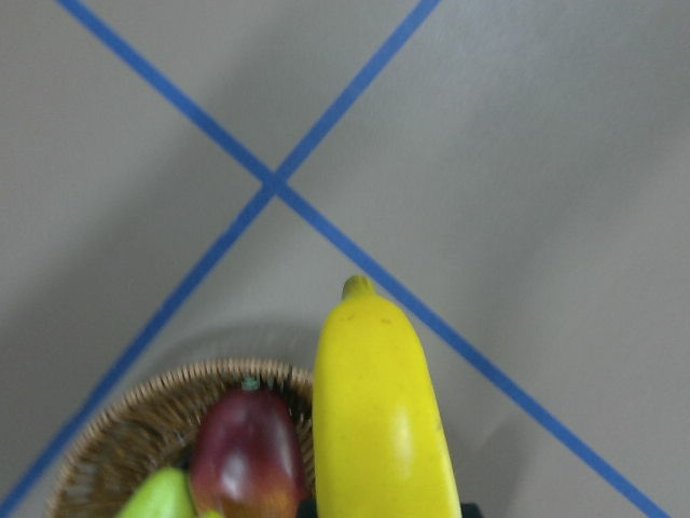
depth at the spot at pixel (367, 241): 13.0 inches
the spot at pixel (551, 262) z distance from camera: 13.2 inches
the spot at pixel (59, 466) observed depth: 13.1 inches
camera-to-spot at pixel (226, 169) distance: 12.7 inches
estimated 3D distance, the spot at pixel (635, 188) to the spot at pixel (226, 169): 10.8 inches
